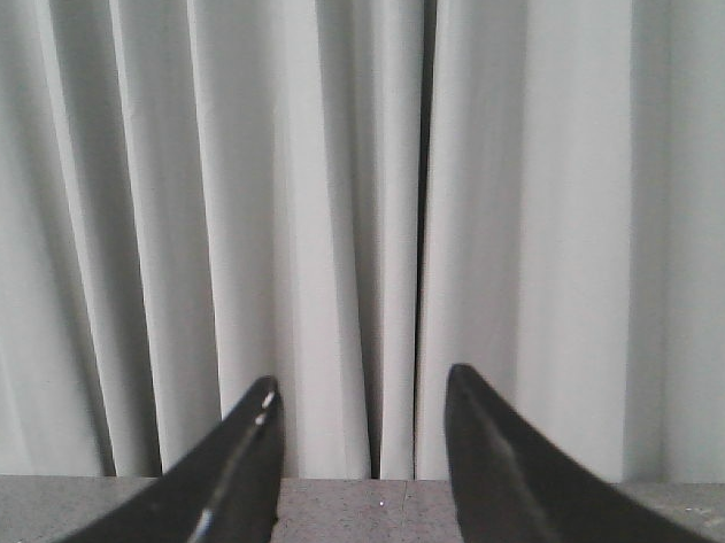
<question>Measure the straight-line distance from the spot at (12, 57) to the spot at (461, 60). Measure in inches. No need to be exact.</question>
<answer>Best guess: 21 in.</answer>
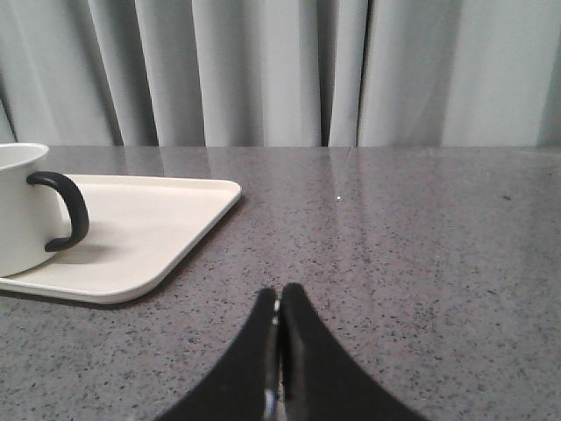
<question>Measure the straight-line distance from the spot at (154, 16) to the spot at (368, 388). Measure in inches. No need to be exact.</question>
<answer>Best guess: 27 in.</answer>
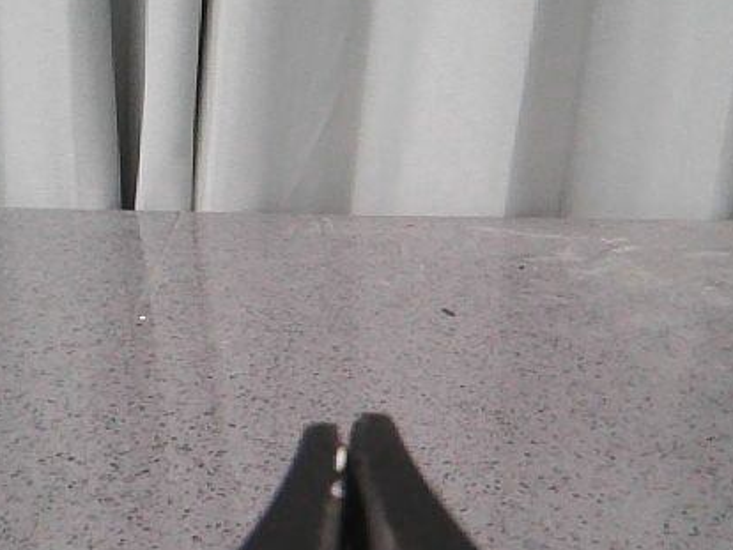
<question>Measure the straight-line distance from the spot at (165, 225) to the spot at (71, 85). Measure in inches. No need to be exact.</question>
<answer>Best guess: 5 in.</answer>
